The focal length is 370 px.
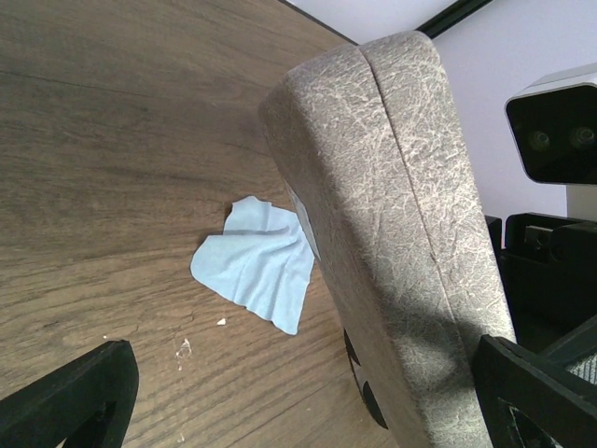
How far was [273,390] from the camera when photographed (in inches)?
12.87

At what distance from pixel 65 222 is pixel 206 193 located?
4.80 inches

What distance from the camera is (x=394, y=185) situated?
0.080m

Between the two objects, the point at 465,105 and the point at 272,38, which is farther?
the point at 465,105

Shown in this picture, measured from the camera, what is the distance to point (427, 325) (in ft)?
0.289

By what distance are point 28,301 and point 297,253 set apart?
0.814 ft

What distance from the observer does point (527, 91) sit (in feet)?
0.496

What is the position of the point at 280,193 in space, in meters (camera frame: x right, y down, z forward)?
(-0.025, -0.038, 0.418)

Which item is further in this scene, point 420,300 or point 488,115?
point 488,115

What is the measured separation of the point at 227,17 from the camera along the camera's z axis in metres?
0.444

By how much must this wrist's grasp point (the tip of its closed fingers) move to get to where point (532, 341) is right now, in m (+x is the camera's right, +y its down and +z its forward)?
(0.105, 0.018, 0.071)

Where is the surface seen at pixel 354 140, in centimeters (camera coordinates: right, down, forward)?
(1.1, -1.8, 7.7)

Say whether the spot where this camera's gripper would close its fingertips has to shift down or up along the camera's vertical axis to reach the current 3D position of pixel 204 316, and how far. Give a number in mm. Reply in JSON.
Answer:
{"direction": "down", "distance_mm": 39}

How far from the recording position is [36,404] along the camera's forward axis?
6.2 cm

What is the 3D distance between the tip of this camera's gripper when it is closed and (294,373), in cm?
27.7

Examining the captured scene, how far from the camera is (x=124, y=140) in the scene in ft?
0.969

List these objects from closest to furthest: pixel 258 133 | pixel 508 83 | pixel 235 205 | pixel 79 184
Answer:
pixel 79 184 → pixel 235 205 → pixel 258 133 → pixel 508 83

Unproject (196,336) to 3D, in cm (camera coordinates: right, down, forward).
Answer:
(-8.4, 8.7, 28.9)

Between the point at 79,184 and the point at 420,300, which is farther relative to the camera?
the point at 79,184

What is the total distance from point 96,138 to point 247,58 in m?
0.239

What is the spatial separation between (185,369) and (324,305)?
17.9 centimetres

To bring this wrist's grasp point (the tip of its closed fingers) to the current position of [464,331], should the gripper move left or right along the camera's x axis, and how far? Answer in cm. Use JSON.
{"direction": "right", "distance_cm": 4.0}

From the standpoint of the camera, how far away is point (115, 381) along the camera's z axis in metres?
0.085

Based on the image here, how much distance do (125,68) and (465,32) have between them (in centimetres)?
70.7

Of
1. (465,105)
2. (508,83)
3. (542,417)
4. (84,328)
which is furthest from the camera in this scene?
(465,105)

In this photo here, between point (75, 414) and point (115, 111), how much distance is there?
283 mm

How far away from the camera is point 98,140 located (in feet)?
0.915
